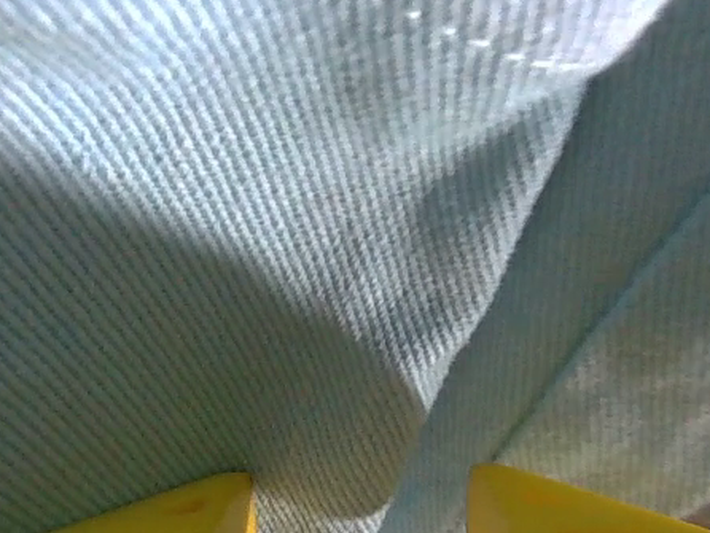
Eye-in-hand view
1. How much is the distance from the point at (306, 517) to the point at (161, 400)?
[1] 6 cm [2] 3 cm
2
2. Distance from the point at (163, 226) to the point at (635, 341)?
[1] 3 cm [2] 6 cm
2
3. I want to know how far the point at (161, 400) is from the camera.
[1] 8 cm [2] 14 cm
1
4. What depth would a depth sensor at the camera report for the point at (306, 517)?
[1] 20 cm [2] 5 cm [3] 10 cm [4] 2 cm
3
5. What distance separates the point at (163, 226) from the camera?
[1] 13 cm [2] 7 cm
2
